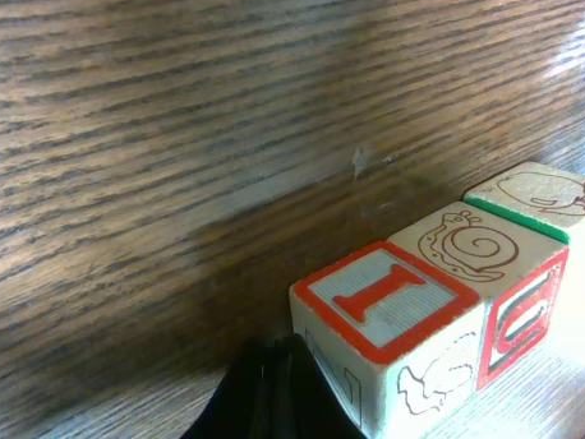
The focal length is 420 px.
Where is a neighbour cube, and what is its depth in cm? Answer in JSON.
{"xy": [386, 315], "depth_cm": 8.2}
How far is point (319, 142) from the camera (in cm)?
8.4
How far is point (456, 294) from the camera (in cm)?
8.5
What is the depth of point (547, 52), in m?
0.114
